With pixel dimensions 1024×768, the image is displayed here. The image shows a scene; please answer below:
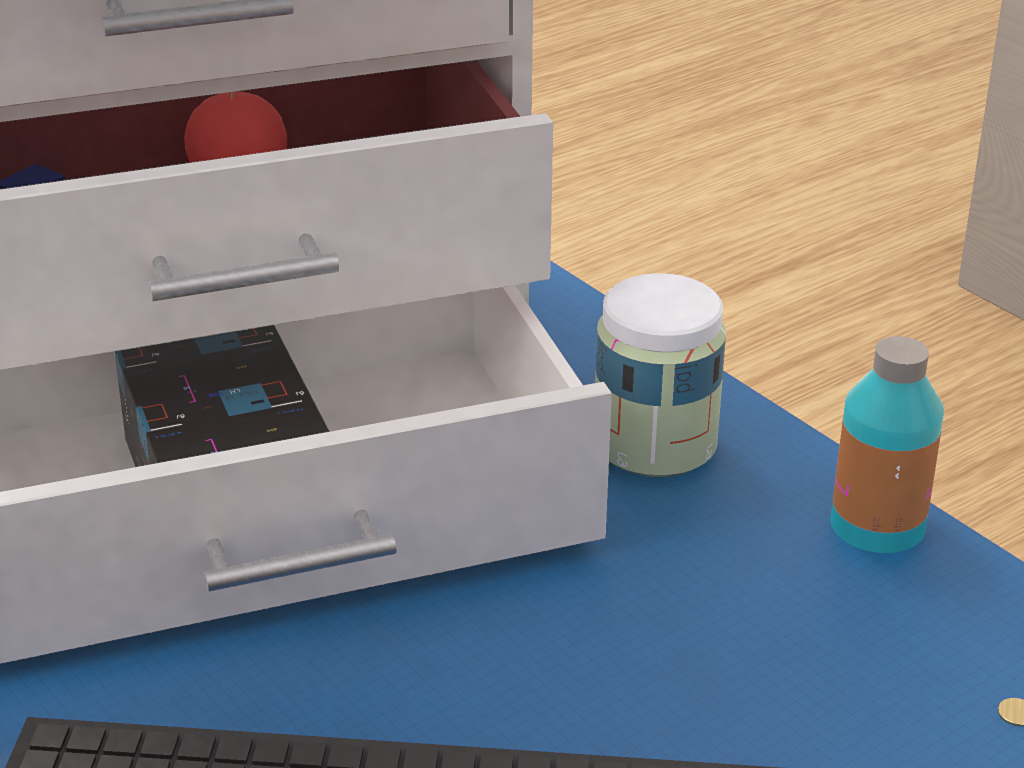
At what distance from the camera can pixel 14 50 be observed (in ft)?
3.389

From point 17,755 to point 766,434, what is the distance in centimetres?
51.7

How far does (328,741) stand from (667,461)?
0.309m

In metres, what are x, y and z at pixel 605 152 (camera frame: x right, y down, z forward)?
(0.170, -0.422, 3.483)

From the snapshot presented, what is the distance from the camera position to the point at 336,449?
1.019 meters

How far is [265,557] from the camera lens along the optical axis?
1.041 meters

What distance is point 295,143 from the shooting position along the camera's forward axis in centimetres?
127.5

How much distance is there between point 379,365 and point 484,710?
0.322m

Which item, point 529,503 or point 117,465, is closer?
point 529,503

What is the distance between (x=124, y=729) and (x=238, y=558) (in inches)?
4.45

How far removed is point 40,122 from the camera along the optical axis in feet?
3.966

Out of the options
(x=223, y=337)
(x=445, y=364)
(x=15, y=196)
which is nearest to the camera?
(x=15, y=196)

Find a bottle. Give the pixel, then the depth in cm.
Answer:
[888,451], 109.0 cm

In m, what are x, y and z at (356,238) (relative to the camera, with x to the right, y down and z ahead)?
(-0.087, -0.082, 1.073)

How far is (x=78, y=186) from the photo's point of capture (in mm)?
1004

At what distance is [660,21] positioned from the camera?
400.2cm

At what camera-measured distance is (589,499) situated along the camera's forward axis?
43.14 inches

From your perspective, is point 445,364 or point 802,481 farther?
point 445,364
